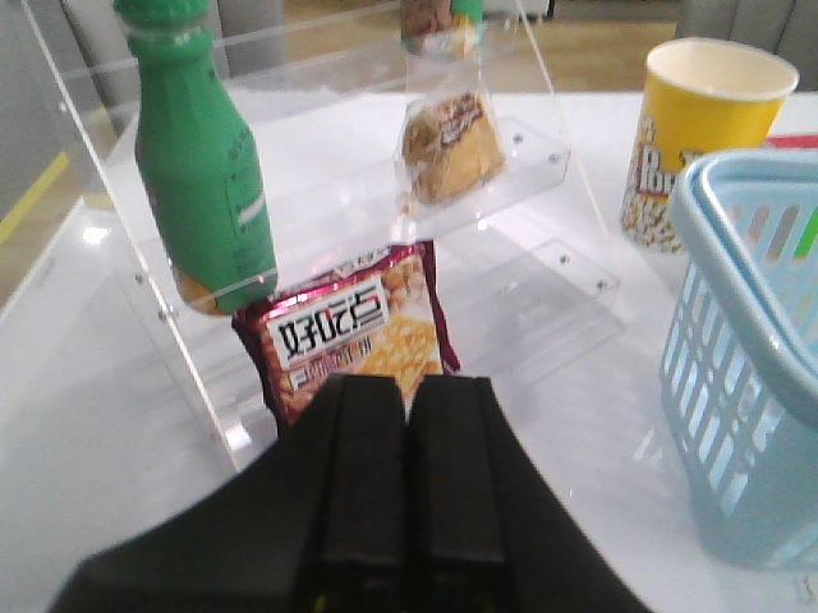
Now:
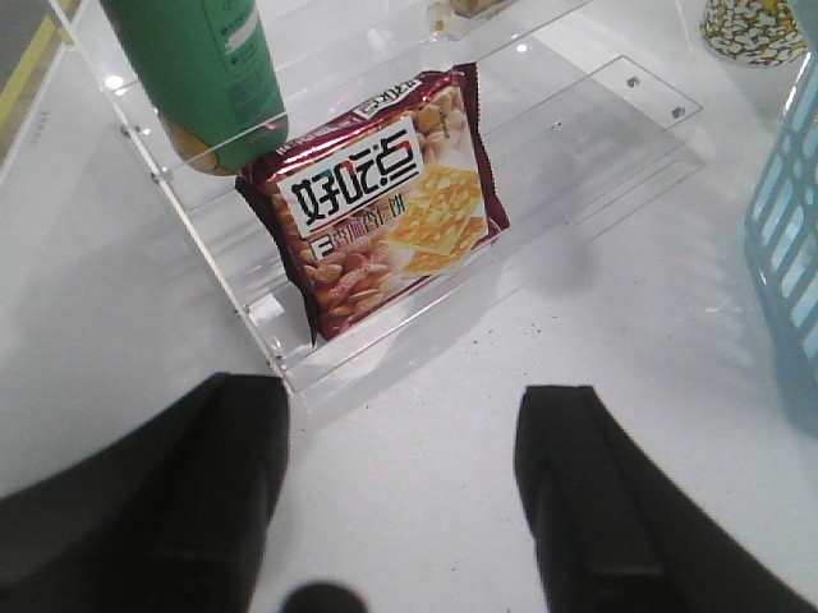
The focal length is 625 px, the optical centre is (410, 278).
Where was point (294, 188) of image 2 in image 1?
[280, 328]
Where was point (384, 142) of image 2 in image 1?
[357, 295]
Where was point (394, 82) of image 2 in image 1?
[367, 250]
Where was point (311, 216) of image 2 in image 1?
[292, 352]
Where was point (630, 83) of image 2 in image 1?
[562, 260]
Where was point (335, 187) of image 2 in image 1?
[314, 329]
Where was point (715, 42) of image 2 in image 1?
[631, 233]
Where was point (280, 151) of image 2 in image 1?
[271, 298]
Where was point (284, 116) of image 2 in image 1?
[275, 272]
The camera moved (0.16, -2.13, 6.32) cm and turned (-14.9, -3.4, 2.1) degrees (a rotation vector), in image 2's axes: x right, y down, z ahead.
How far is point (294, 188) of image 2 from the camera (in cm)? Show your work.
Same point in image 1: (280, 328)
Lens distortion: small
With the camera's turn undone = (280, 328) rotated by (14.9, 3.4, -2.1) degrees = (316, 169)
Shift in x = 316 − 294 = 22 px
Pixels from centre = 316 − 410 = -94 px
Depth = (focal length × move right − pixels from centre × move ahead) ÷ shift = (625 × 0.16 − (-94) × 6.32) ÷ 22 = (100 − (-594.08)) ÷ 22 = 694.08 ÷ 22 = 31.5 cm
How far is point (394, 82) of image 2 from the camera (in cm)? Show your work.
Same point in image 1: (367, 250)
Lens distortion: small
With the camera's turn undone = (367, 250) rotated by (14.9, 3.4, -2.1) degrees = (399, 83)
Shift in x = 399 − 394 = 5 px, too small to triangulate
Depth ≈ 53.2 cm
